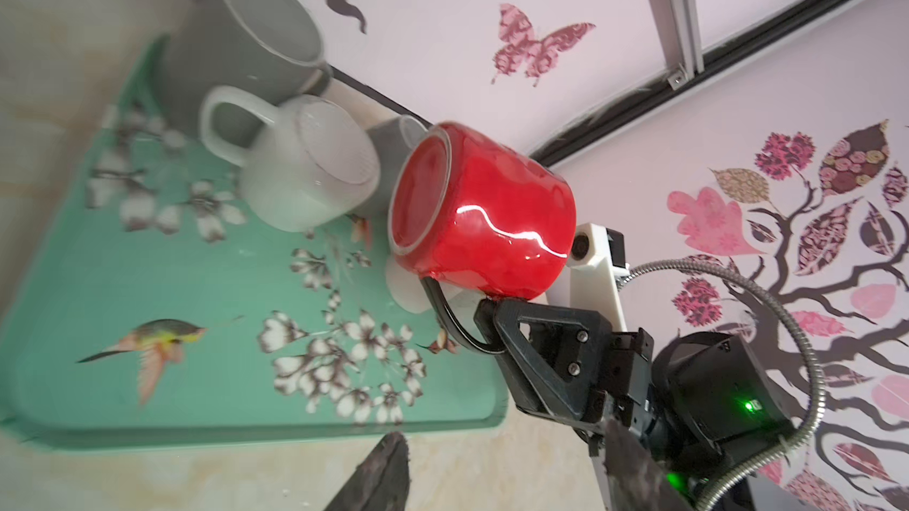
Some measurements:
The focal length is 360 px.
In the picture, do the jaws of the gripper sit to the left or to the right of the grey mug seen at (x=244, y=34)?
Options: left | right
right
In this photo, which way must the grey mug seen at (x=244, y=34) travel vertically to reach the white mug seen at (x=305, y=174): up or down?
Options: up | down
down
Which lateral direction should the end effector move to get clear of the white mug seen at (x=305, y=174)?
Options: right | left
right
